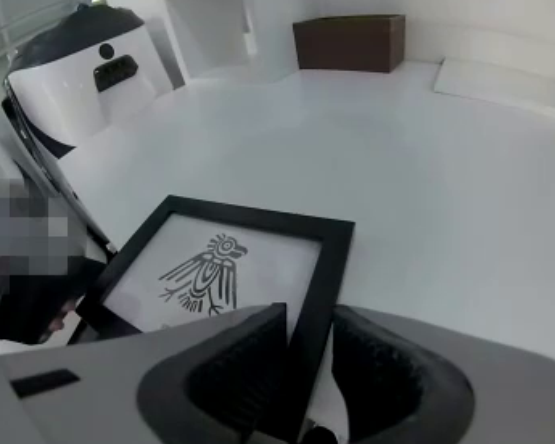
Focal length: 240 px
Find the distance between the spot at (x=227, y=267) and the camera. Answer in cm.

14.9 centimetres.

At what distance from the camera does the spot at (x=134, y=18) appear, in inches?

25.5 inches.

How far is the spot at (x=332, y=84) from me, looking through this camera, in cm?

35.9 centimetres.

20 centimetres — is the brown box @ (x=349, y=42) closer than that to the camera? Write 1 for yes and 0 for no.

0

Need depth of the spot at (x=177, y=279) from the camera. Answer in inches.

6.0 inches.

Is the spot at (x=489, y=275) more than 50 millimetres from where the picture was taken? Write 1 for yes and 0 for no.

1

